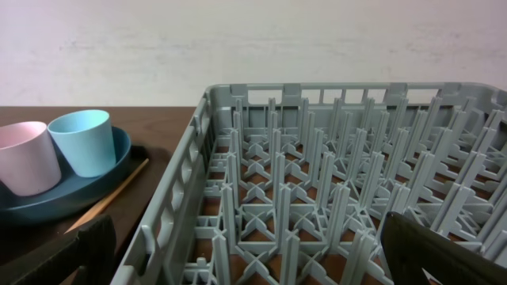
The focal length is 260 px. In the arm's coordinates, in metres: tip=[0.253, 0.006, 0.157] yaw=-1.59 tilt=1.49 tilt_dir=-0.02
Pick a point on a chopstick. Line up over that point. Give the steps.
Chopstick: pixel (103, 206)
Going straight down, the gripper lands: below the image
Offset right in the image ≈ -0.197 m
Offset up in the image ≈ 0.180 m
Image right, in the arm's axes = (cos(yaw), sin(yaw)) = (cos(-1.59), sin(-1.59)) = (-0.019, -1.000)
Image up, in the arm's axes = (-sin(yaw), cos(yaw)) = (1.000, -0.019)
Move = offset right * image right + offset up * image up = -0.197 * (-0.019, -1.000) + 0.180 * (1.000, -0.019) = (0.184, 0.194) m
Goal = tip + move = (0.253, 0.006) + (0.184, 0.194) = (0.437, 0.200) m
Length of the move = sqrt(0.184^2 + 0.194^2) = 0.267 m
Lined up before the move (within 0.02 m)? 0.267 >= 0.02, so no
